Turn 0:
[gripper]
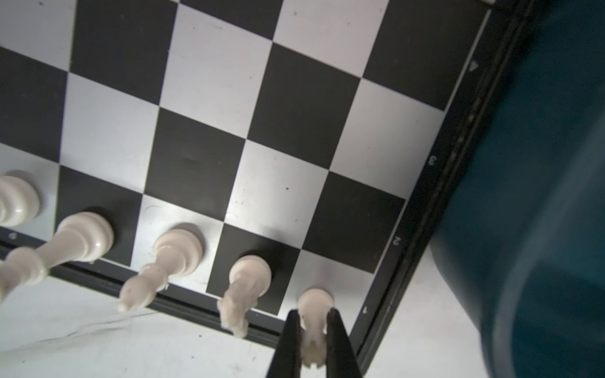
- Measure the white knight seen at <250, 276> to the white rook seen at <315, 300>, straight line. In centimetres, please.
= 3.1
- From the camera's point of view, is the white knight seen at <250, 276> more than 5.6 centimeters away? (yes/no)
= Yes
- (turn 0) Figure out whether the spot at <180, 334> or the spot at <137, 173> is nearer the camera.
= spot at <137, 173>
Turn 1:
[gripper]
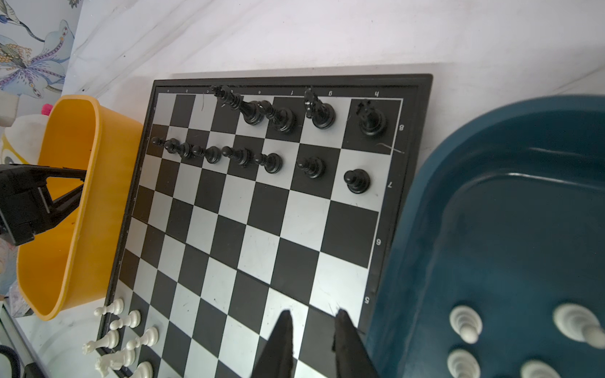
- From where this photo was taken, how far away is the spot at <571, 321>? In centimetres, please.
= 11.6
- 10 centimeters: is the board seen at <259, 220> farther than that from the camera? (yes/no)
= Yes
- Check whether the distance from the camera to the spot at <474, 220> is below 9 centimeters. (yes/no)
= No
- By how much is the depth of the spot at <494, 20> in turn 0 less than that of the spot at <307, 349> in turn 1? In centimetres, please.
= 8.7
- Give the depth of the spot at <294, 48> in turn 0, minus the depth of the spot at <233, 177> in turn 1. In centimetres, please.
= -13.3
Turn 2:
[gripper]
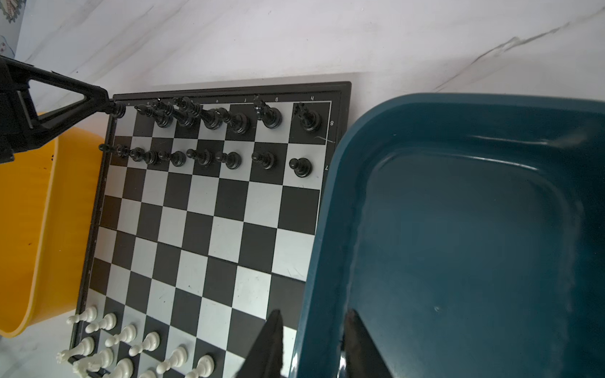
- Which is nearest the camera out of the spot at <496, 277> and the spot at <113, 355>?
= spot at <496, 277>
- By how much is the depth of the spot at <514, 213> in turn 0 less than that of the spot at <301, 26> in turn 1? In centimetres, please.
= 16.5
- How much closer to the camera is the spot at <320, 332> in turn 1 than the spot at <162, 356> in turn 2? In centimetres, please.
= 8.4
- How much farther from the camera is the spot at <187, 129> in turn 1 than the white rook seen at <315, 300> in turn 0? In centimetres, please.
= 15.7
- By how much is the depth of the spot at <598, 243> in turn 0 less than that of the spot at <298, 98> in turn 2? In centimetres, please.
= 9.8
